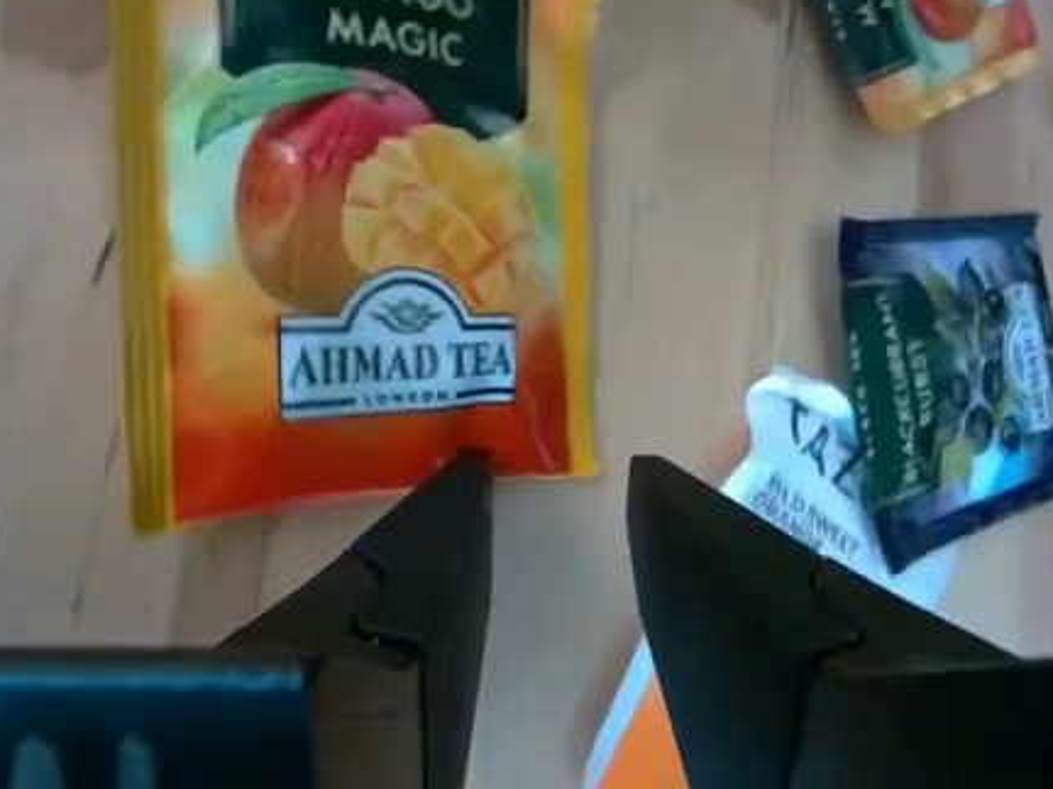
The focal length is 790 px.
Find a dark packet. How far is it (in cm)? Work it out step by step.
Pixel: (949, 323)
Endpoints: (927, 222), (978, 528)
Apparent size = √((978 − 927)² + (528 − 222)²) = 310 px
True size ≈ 6.3 cm
Depth = focal length × true size ÷ apparent size = 790 × 6.3 ÷ 310 = 16.1 cm
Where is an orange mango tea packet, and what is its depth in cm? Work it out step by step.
Pixel: (353, 42)
Endpoints: (123, 219), (585, 219)
Apparent size = 585 − 123 = 462 px
True size ≈ 6.3 cm
Depth = focal length × true size ÷ apparent size = 790 × 6.3 ÷ 462 = 10.8 cm
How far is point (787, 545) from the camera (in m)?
0.08
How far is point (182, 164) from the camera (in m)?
0.09
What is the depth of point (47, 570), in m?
0.08
